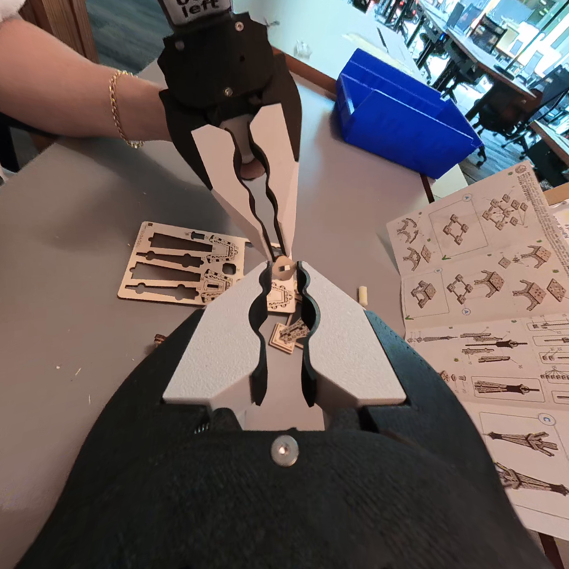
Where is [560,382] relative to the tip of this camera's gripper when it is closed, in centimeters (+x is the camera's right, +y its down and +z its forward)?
(23.5, 9.8, 5.1)

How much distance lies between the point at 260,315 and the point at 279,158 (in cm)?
11.5

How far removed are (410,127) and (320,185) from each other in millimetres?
248

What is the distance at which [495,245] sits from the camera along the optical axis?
0.286 m

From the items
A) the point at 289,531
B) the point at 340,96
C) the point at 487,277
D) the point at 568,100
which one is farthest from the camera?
the point at 568,100

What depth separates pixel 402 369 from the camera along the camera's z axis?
7.1 cm

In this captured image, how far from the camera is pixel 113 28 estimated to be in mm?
1791

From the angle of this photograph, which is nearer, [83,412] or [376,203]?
[83,412]

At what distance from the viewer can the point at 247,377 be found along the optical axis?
0.069m

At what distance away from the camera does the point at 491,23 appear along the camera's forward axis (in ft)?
11.864

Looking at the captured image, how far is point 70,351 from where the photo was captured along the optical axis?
0.180 metres

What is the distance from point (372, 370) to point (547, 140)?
230.8 cm

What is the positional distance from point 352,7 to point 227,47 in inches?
67.73

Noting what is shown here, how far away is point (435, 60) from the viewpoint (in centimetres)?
390.9

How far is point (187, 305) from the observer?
22.8 cm

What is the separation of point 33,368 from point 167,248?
137mm

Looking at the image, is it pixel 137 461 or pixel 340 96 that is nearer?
pixel 137 461

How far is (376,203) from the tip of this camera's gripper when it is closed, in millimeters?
355

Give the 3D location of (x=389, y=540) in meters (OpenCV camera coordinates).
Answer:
(0.017, 0.042, 0.039)

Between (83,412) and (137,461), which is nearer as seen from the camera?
(137,461)

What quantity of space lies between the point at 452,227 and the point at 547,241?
0.089 metres

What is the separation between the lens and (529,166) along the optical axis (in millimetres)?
268

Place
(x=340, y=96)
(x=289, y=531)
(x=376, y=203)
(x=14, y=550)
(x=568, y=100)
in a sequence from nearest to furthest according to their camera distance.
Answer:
1. (x=289, y=531)
2. (x=14, y=550)
3. (x=376, y=203)
4. (x=340, y=96)
5. (x=568, y=100)

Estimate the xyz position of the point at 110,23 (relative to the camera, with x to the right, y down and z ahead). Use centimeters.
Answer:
(-131.4, -196.7, 180.2)

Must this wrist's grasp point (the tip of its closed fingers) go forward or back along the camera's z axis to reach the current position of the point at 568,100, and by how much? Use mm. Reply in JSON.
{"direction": "forward", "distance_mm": 3453}

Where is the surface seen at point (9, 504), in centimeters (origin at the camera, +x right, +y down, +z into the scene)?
(-15.7, 12.6, 13.7)

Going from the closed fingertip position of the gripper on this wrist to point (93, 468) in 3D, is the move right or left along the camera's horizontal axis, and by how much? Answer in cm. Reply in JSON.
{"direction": "left", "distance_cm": 4.0}
